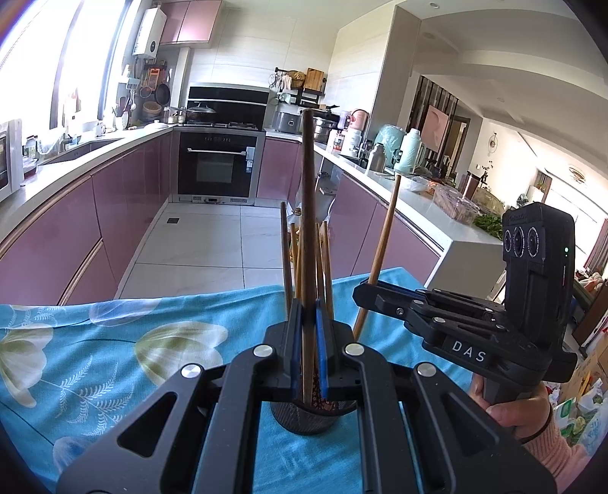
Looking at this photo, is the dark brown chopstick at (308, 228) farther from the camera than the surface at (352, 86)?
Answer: No
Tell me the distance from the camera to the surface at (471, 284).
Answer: Approx. 2.5 feet
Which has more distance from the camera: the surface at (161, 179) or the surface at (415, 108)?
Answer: The surface at (415, 108)
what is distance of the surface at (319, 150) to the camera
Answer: Approx. 5.3 feet
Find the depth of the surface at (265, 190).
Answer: Approx. 7.7 feet
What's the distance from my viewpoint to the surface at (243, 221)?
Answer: Approx. 6.9 feet
